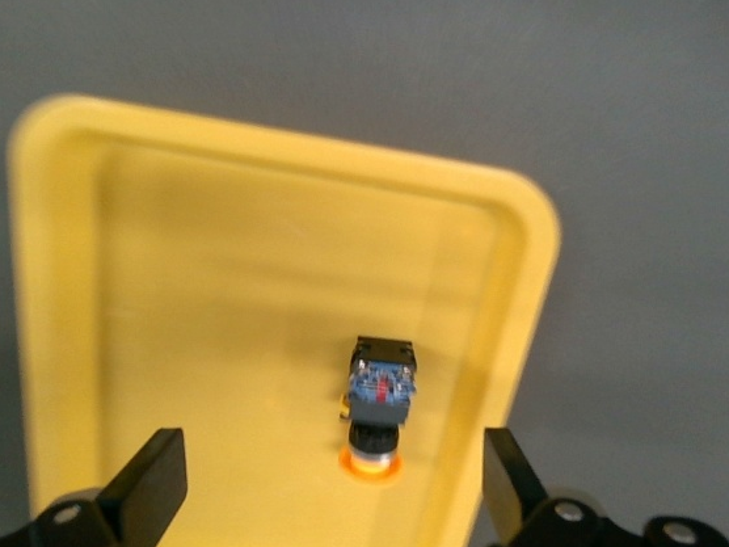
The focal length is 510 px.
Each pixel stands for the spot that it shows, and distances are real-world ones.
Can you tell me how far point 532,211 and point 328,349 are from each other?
5.39 inches

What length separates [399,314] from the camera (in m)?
0.289

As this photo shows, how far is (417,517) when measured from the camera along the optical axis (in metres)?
0.337

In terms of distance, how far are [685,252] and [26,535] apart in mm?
304

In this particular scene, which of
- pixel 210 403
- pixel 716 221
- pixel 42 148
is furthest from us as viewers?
pixel 210 403

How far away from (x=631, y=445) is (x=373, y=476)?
0.163 metres

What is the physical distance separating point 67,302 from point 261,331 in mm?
106

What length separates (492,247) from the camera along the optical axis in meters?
0.272

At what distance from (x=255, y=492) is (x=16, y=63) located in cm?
28.4

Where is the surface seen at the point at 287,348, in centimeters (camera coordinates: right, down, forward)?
(-4.5, 4.4, 29.7)

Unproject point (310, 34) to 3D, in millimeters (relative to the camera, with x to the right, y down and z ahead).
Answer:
(-26, -116, 243)

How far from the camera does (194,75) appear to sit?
25.0 centimetres

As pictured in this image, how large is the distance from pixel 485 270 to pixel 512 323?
1.26 inches

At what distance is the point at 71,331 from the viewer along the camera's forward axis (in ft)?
0.920

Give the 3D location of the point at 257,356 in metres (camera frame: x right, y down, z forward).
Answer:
(-0.063, 0.049, 0.299)

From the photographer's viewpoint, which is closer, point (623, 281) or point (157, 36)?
point (157, 36)

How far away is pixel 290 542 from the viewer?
34.8cm

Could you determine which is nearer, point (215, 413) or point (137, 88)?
point (137, 88)

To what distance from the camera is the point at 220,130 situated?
23.5cm

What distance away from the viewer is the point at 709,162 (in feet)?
0.848

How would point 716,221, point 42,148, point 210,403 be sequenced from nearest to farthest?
point 42,148 < point 716,221 < point 210,403

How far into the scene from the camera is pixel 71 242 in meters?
0.263
